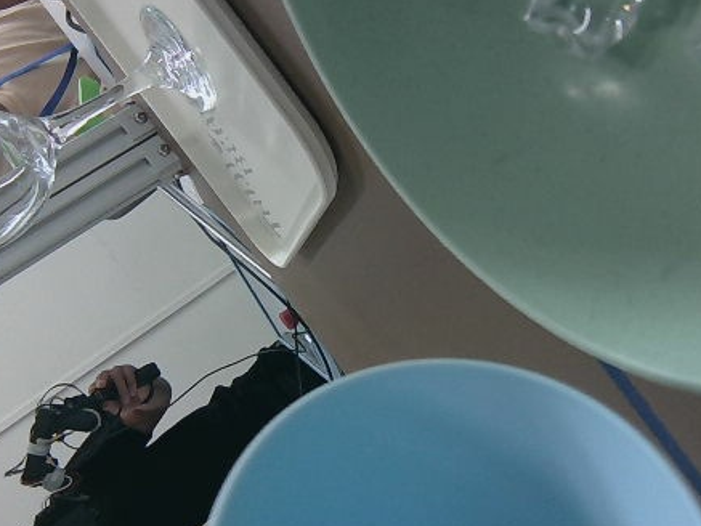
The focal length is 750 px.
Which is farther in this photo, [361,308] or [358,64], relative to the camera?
[361,308]

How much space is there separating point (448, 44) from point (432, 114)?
16 millimetres

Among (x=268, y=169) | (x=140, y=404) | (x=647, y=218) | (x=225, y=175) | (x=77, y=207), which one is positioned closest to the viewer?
(x=647, y=218)

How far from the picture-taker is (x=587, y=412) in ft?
0.499

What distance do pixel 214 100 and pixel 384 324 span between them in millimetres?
171

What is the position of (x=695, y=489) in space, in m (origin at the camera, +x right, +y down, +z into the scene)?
(0.127, 0.084, 0.266)

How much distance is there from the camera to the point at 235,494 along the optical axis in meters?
0.148

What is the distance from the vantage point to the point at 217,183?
55.0cm

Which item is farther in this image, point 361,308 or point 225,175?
point 225,175

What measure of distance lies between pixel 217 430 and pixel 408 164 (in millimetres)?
1556

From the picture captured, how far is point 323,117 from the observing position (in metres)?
0.341

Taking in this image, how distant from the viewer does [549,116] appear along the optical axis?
16.9 centimetres

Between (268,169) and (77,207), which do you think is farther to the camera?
(77,207)

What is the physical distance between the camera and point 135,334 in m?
2.504

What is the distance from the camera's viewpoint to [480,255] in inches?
6.50

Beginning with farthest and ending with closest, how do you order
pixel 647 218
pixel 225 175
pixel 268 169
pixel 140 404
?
pixel 140 404
pixel 225 175
pixel 268 169
pixel 647 218

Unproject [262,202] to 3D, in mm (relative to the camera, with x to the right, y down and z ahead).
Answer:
(-60, -41, 512)

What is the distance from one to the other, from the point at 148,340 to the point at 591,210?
247.2 centimetres

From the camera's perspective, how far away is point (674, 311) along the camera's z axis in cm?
13.9

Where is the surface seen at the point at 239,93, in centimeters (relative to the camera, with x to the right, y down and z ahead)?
(-6.0, -9.2, 41.1)

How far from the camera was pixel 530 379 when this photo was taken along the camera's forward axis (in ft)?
0.511

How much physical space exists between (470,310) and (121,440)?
1.447m
